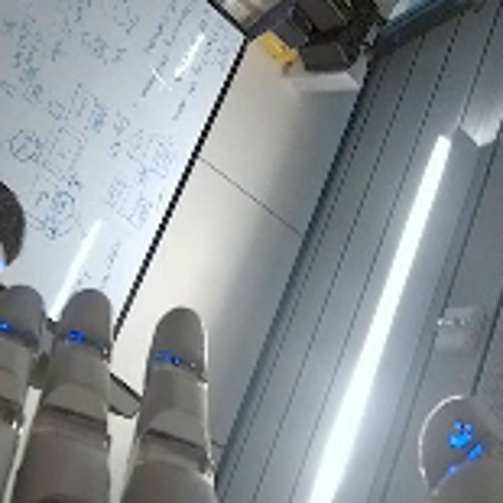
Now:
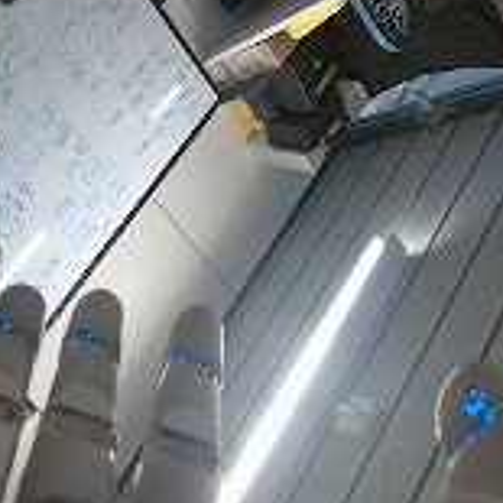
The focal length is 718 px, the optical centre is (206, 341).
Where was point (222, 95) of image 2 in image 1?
[249, 33]
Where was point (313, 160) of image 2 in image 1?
[355, 75]
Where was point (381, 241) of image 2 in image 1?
[446, 139]
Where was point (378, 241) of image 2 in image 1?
[443, 140]
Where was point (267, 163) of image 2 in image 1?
[308, 91]
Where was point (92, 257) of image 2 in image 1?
[153, 233]
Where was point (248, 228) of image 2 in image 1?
[302, 164]
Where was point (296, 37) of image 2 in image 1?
out of view
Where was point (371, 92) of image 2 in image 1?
out of view
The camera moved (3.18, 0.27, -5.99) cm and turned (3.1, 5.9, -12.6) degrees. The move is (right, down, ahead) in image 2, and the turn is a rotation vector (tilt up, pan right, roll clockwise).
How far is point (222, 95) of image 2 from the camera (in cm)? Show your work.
Match in image 1: (249, 33)
Lens distortion: small, but non-square pixels can throw off triangulation
Depth by eye ~ 274.4 cm
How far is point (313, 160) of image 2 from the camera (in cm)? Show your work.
Match in image 1: (355, 75)
Lens distortion: small, but non-square pixels can throw off triangulation
Depth by eye ~ 293.5 cm
